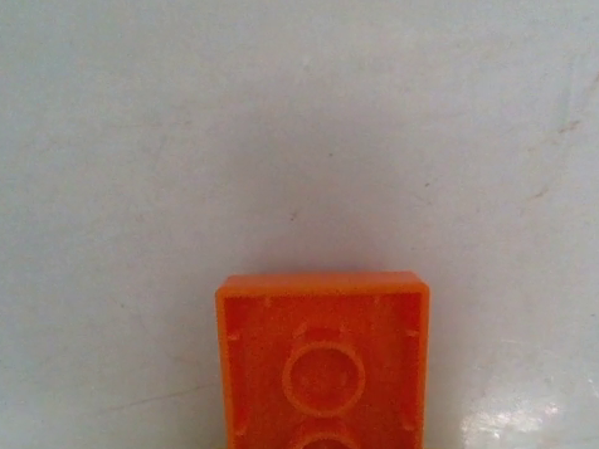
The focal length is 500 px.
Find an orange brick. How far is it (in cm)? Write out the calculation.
Location: (322, 420)
Edges: (227, 435), (422, 435)
Apparent size = 422 − 227 = 195 px
Real size ≈ 3.2 cm
Distance from the camera = focal length × real size / apparent size = 500 × 3.2 / 195 = 8.2 cm
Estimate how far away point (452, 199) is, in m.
0.088
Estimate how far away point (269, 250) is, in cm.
8.9
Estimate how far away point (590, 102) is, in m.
0.084
